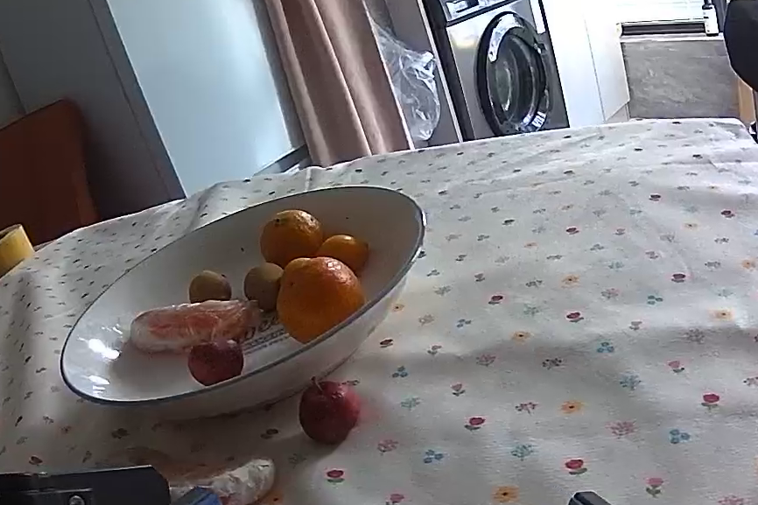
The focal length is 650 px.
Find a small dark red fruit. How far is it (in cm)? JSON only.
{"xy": [214, 362], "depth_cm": 29.1}
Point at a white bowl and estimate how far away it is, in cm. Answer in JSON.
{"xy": [102, 367], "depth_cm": 32.8}
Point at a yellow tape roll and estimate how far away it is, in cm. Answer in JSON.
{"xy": [1, 252], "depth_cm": 60.5}
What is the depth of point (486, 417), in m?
0.244
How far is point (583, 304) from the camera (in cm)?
28.2
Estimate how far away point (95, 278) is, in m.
0.525
